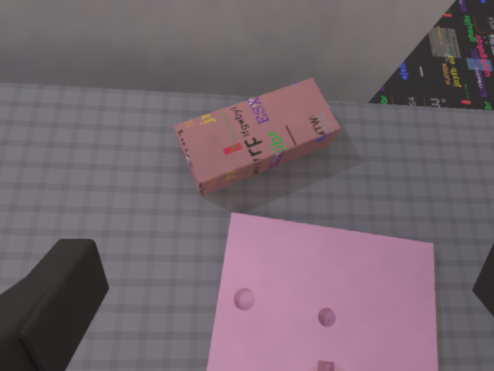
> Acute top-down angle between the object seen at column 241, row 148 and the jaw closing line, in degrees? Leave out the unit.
24
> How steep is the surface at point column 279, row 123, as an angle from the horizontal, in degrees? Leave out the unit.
0
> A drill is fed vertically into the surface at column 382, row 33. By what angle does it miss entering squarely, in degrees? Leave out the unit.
90
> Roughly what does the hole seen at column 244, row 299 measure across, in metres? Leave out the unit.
0.012
